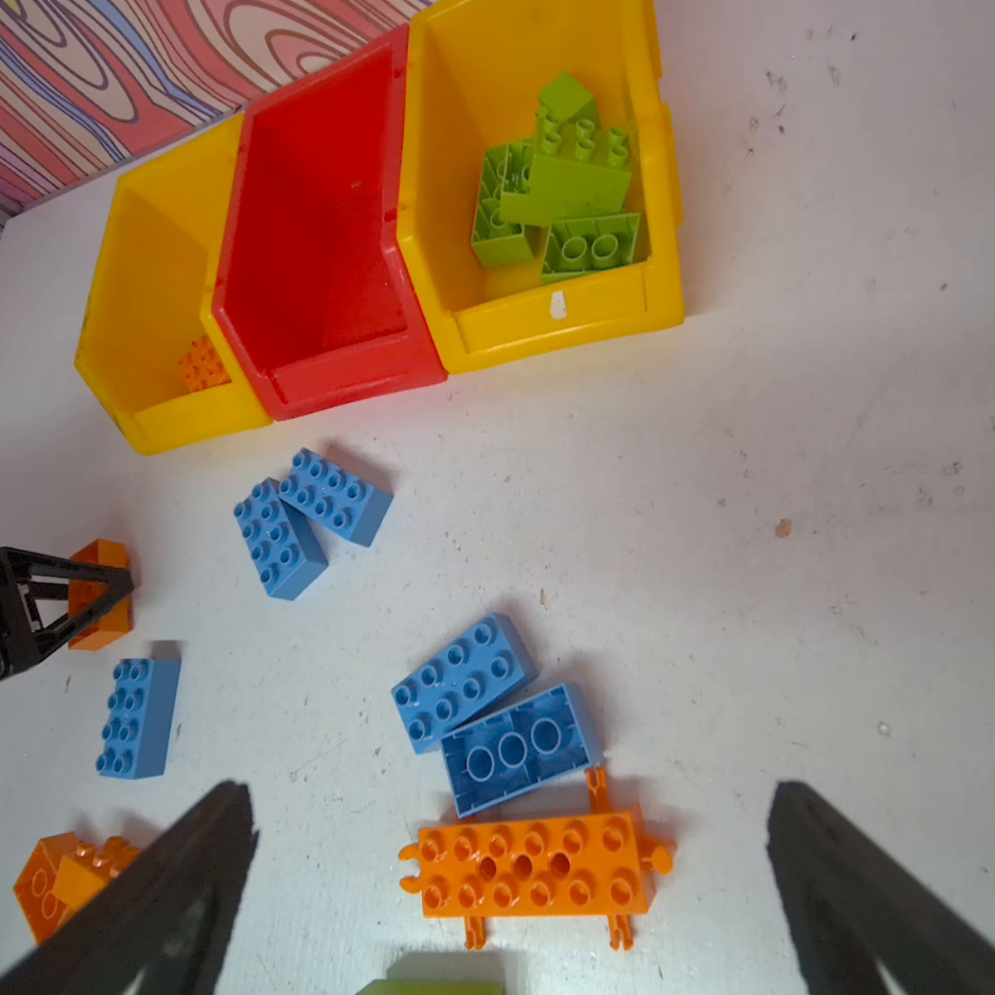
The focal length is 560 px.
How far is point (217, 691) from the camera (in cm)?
33.3
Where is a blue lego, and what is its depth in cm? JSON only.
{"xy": [482, 668], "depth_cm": 25.5}
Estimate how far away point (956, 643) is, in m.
0.207
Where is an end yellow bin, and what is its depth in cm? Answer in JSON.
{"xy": [150, 302], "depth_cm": 39.7}
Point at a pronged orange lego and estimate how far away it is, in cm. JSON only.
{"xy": [575, 865], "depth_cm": 21.8}
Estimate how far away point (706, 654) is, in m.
0.238
